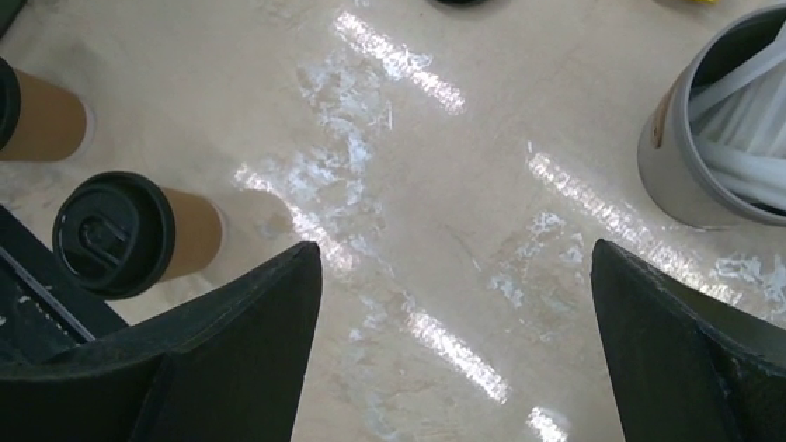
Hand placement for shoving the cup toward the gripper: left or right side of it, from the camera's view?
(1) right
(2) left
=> (2) left
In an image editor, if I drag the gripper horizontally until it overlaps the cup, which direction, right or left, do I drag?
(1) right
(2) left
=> (2) left
